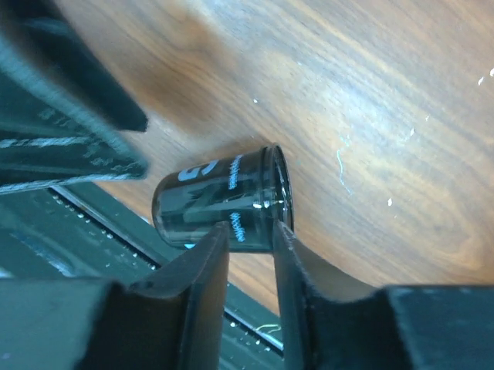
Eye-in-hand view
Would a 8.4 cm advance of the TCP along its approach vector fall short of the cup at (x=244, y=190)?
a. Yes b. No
b
